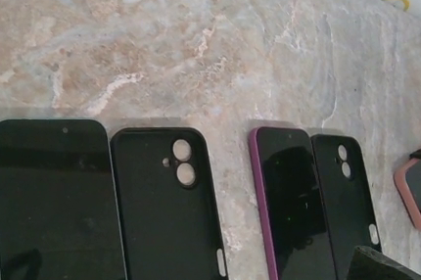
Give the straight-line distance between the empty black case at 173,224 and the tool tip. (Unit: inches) About 6.6 in
